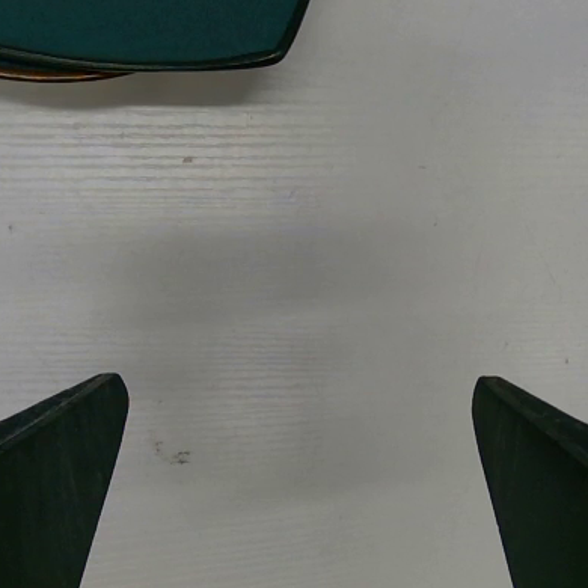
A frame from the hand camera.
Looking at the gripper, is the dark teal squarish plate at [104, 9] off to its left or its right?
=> left
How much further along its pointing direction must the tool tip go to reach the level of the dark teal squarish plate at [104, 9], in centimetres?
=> 11.3cm
